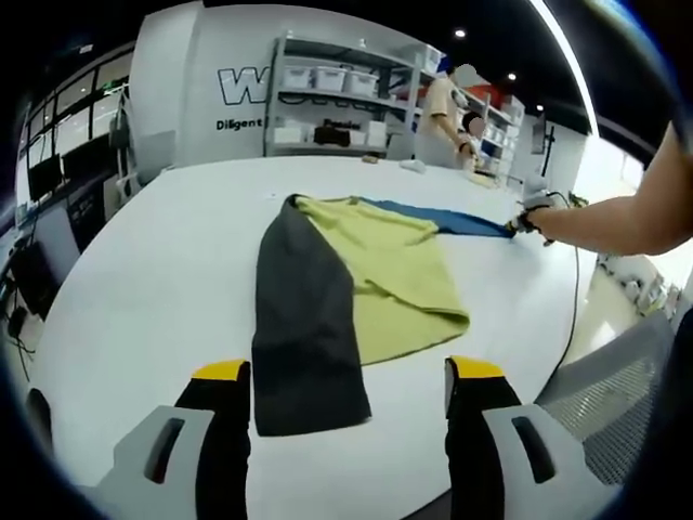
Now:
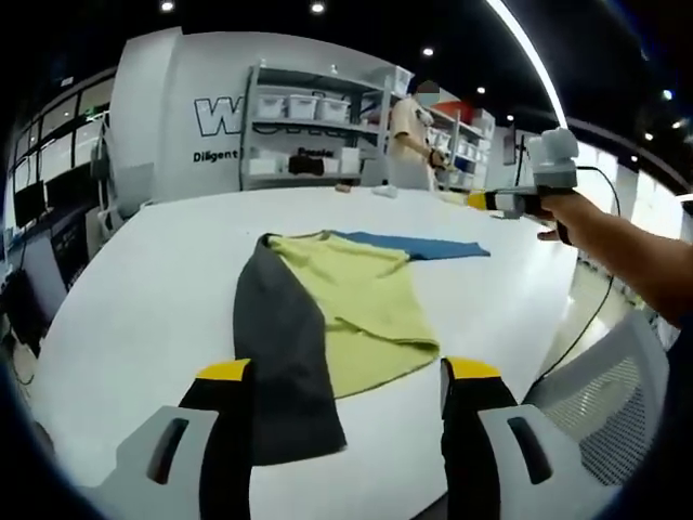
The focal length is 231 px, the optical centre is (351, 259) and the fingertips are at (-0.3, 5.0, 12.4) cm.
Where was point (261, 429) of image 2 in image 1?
[281, 396]
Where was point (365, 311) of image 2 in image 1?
[394, 277]
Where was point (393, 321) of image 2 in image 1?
[422, 289]
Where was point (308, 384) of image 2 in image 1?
[334, 347]
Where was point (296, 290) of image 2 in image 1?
[324, 251]
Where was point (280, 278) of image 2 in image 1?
[308, 238]
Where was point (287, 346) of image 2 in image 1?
[313, 306]
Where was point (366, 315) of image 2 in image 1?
[395, 281]
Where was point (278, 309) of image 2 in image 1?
[305, 268]
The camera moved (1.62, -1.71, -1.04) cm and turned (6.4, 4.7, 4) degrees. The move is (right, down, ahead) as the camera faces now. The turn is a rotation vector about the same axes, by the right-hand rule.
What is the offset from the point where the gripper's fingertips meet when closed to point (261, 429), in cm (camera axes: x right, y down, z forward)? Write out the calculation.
In image 1: (281, 396)
Lens distortion: too large to triangulate
Depth by eye ≈ 14.4 cm
Right of the camera ≈ -7.6 cm
Down from the camera ≈ 14.4 cm
Offset = (right, down, depth) − fingertips = (-7.6, 14.4, 14.4) − (-0.3, 5.0, 12.4) = (-7.3, 9.4, 2.0) cm
Would the fingertips close on that exact spot? no
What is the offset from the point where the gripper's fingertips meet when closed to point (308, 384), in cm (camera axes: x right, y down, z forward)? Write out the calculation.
In image 1: (334, 347)
Lens distortion: too large to triangulate
Depth by eye ≈ 19.0 cm
Right of the camera ≈ -4.1 cm
Down from the camera ≈ 11.6 cm
Offset = (right, down, depth) − fingertips = (-4.1, 11.6, 19.0) − (-0.3, 5.0, 12.4) = (-3.8, 6.6, 6.6) cm
Would the fingertips close on that exact spot? no
